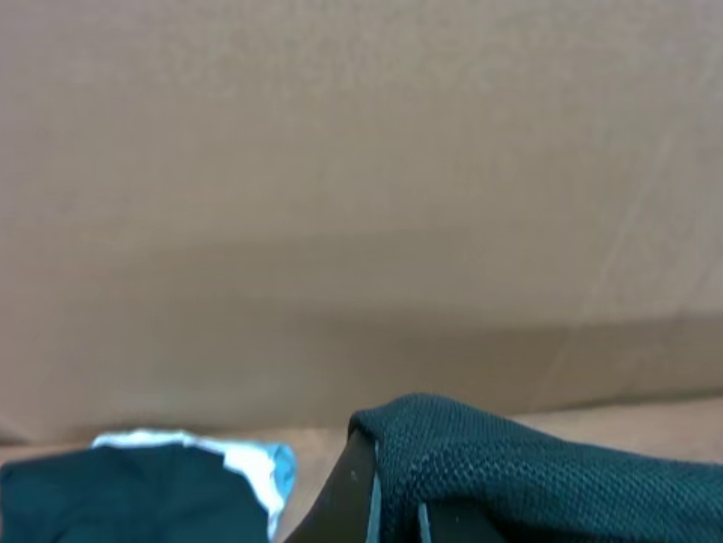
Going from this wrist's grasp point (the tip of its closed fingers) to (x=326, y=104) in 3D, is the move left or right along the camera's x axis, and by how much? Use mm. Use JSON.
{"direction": "left", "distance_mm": 29}

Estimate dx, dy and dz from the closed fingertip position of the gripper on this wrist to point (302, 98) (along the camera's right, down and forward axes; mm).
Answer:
(-44, -143, 218)

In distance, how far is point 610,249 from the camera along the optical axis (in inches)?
17.10

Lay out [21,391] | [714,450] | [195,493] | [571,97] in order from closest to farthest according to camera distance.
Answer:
[571,97], [195,493], [21,391], [714,450]

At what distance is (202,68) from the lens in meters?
0.296

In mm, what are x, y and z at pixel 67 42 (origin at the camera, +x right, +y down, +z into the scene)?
(-163, -127, 284)

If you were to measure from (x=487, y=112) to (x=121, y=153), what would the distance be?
0.809ft

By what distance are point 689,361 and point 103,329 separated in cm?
68.9

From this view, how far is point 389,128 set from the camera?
33.0 cm

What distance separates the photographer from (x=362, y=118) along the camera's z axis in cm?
32.4

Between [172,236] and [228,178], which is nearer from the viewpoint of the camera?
[228,178]

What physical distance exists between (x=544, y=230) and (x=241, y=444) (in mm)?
434

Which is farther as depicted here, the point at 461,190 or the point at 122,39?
the point at 461,190

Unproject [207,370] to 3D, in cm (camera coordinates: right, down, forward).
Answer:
(-16.8, 10.8, 55.0)

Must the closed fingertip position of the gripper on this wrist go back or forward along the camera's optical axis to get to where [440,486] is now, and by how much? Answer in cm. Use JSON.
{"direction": "back", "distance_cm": 2.8}

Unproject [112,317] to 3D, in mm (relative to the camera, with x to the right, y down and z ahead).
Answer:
(-230, 43, 471)

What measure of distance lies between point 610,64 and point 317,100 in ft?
0.624

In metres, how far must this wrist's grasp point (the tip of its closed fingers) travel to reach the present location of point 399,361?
0.464

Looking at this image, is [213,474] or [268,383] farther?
[268,383]

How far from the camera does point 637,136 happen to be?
1.128 ft

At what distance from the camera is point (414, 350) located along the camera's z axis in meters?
0.539

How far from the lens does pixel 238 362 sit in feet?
1.772

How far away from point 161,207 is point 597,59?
0.319m

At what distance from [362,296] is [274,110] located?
20.1 cm

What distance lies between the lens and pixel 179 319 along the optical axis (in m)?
0.478

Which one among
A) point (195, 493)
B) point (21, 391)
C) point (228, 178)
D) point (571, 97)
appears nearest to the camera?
point (571, 97)

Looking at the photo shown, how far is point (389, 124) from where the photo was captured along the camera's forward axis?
12.92 inches
